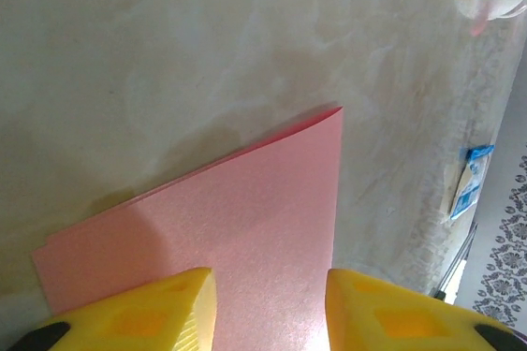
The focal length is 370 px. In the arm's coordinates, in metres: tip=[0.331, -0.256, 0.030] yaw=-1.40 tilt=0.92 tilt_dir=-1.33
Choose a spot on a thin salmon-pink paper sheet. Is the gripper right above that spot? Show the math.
Thin salmon-pink paper sheet: at (251, 216)
Spot straight below the gripper: (227, 262)
Offset right in the image ≈ 0.010 m
Offset up in the image ≈ 0.009 m
Image right, in the arm's axes = (cos(yaw), sin(yaw)) = (cos(-1.40), sin(-1.40)) = (0.170, -0.985)
Image up, in the arm's axes = (-sin(yaw), cos(yaw)) = (0.985, 0.170)
Move = offset right * image right + offset up * image up = 0.010 * (0.170, -0.985) + 0.009 * (0.985, 0.170) = (0.011, -0.008) m
Goal = tip + move = (0.331, -0.256) + (0.011, -0.008) = (0.342, -0.264) m
Distance to move = sqrt(0.011^2 + (-0.008)^2) = 0.014 m
Lined up (within 0.02 m)? 0.014 < 0.02, so yes
